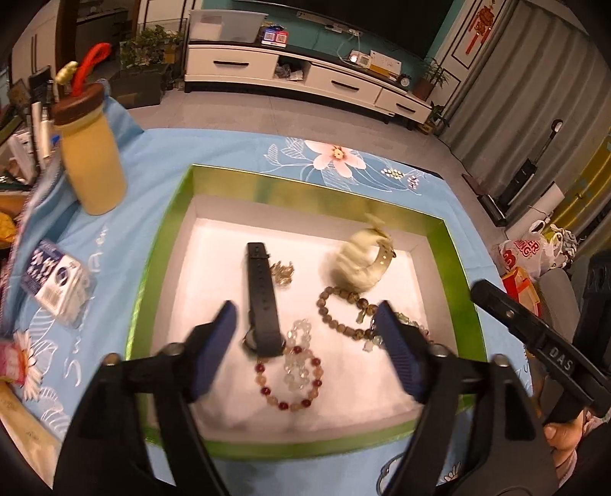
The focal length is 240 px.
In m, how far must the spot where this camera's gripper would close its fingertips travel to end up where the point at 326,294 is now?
0.096

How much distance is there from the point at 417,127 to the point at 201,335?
2575mm

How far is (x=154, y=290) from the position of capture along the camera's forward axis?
12.8cm

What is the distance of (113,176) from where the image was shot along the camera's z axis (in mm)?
184

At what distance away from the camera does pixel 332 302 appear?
22.2cm

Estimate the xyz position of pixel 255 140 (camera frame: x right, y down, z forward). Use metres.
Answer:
(-0.076, -0.154, 0.329)

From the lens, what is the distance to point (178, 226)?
16.9 cm

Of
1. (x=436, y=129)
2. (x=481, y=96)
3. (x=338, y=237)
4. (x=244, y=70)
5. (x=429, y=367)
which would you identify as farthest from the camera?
(x=436, y=129)

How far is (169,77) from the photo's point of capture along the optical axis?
43.59 inches

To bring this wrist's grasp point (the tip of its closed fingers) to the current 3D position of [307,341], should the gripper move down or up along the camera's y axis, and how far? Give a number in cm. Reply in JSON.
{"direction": "down", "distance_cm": 5.2}

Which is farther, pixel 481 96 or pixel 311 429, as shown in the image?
pixel 481 96

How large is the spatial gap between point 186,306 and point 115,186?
16.3 centimetres

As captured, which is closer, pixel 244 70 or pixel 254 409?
pixel 254 409

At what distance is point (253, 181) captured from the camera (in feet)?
0.635

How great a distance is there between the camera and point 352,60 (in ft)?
4.721

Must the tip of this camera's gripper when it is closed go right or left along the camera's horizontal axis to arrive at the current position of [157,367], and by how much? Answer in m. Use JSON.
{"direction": "left", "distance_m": 0.051}

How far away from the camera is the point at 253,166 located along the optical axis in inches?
11.82

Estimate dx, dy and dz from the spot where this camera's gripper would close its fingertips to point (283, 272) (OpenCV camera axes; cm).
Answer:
(-2.0, -0.6, 9.0)

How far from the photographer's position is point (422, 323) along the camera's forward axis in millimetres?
235

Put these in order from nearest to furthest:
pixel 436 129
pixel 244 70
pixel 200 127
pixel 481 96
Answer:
pixel 200 127
pixel 244 70
pixel 481 96
pixel 436 129

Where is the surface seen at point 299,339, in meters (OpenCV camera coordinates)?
(-0.005, 0.085, 0.191)

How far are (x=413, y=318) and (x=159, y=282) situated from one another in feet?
0.826

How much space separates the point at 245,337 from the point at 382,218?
17.5 cm

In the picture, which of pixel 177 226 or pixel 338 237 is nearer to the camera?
pixel 177 226

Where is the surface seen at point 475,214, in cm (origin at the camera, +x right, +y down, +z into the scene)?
(130.0, -21.2, 144.7)

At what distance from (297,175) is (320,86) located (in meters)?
1.512

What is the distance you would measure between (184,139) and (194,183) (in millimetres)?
163
